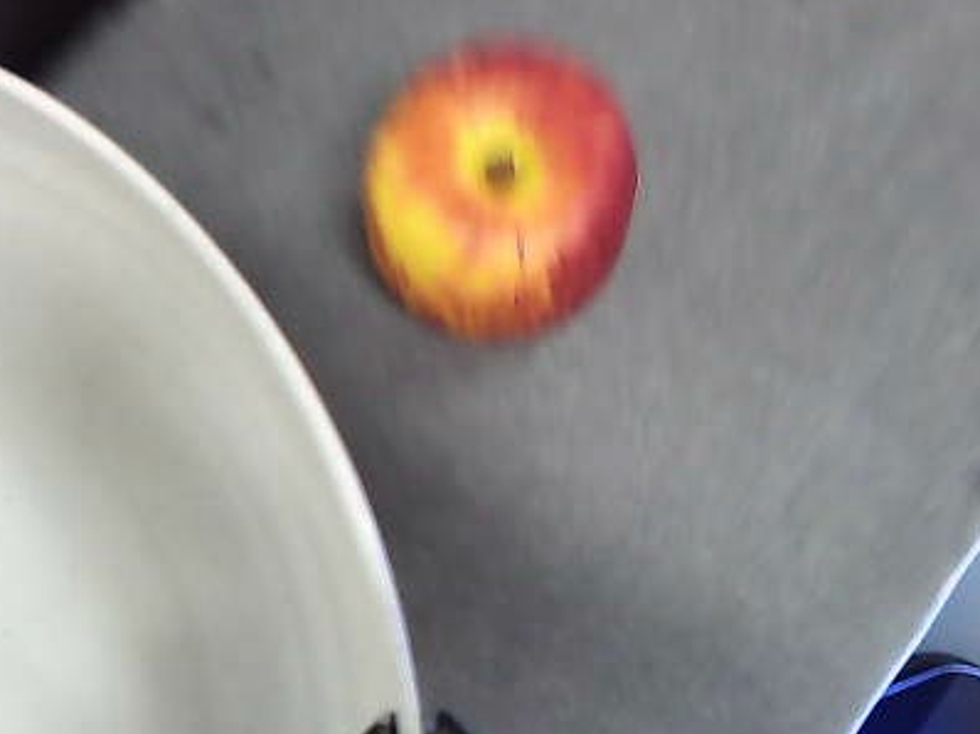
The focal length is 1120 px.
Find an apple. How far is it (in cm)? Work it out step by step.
Position in the image: (503, 161)
Edges: (363, 189), (634, 189)
Size in pixels = 634 - 363 = 271 px
Physical size ≈ 7.3 cm
Distance from the camera = focal length * physical size / size in pixels = 1120 * 7.3 / 271 = 30.2 cm
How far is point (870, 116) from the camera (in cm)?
34.1
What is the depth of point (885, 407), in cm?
31.9
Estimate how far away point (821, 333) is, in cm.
32.6
